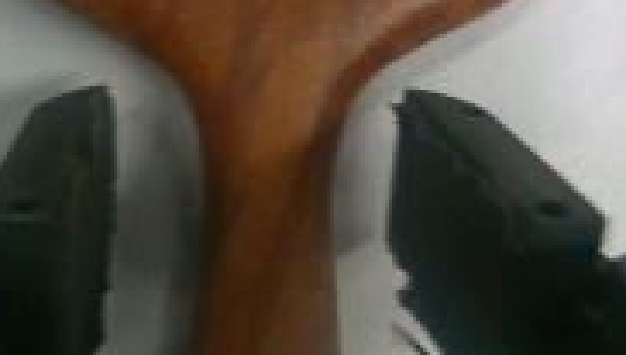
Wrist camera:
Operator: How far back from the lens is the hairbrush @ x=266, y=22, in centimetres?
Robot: about 8.8 cm
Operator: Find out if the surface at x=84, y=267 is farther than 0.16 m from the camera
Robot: no
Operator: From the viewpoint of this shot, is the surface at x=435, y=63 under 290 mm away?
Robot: yes
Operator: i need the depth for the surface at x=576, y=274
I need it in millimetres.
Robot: about 75 mm
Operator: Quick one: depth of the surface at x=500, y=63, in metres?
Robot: about 0.120 m
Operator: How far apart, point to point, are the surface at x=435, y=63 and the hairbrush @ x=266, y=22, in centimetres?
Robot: about 3.9 cm
